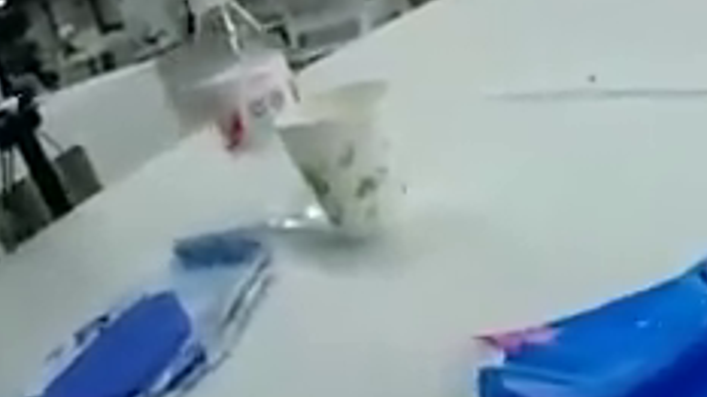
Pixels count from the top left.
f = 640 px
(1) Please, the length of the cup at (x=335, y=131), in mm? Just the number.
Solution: 91
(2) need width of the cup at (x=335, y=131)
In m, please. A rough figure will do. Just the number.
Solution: 0.05
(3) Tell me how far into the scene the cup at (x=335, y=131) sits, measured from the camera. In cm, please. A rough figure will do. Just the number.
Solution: 34
